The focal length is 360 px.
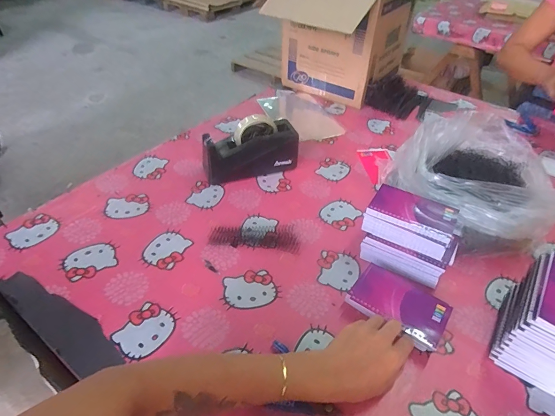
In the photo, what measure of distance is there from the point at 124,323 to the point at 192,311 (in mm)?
98

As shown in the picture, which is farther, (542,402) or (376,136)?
(376,136)

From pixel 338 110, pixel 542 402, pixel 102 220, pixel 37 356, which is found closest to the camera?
pixel 542 402

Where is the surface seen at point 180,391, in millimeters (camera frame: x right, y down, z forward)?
(-96, 183, 355)

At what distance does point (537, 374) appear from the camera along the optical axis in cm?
45.8

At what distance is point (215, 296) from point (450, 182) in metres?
0.418

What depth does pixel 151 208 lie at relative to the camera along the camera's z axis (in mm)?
719

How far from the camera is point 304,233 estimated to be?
2.216 ft

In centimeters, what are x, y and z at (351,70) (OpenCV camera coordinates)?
(21.5, -39.9, 103.1)

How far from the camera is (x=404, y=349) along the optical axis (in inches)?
17.66

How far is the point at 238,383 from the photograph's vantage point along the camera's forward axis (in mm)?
385

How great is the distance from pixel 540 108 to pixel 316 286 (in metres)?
0.991

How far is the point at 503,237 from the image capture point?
23.32 inches

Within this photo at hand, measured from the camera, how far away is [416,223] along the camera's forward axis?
55.5cm

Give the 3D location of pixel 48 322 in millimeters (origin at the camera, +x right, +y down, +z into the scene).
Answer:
(-337, 169, 530)

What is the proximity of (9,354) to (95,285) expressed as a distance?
1210 mm

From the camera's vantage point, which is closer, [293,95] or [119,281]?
[119,281]

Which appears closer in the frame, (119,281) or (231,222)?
(119,281)

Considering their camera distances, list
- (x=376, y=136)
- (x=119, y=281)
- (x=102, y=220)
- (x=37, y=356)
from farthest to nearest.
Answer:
1. (x=376, y=136)
2. (x=102, y=220)
3. (x=119, y=281)
4. (x=37, y=356)

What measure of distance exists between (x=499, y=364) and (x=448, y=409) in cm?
10.7

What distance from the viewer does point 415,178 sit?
25.31 inches

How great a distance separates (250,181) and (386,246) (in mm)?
334

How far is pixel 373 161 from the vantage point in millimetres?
853
